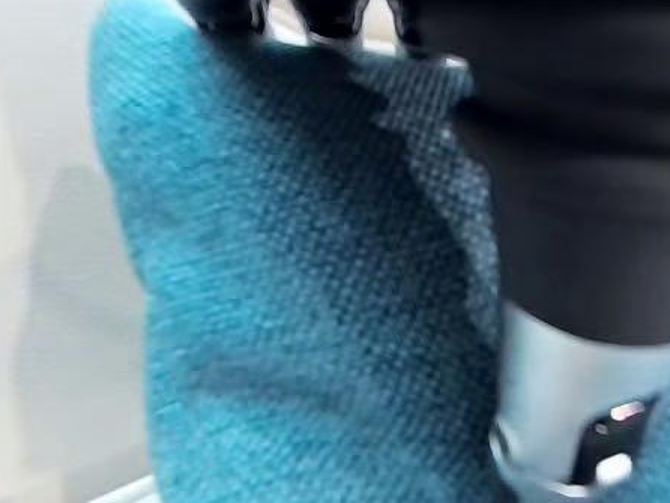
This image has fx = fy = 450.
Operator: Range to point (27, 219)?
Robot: 14.1 cm
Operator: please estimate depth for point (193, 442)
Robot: 9.9 cm
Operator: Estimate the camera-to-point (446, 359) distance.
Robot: 8.6 cm
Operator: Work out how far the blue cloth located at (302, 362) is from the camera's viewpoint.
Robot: 9.1 cm
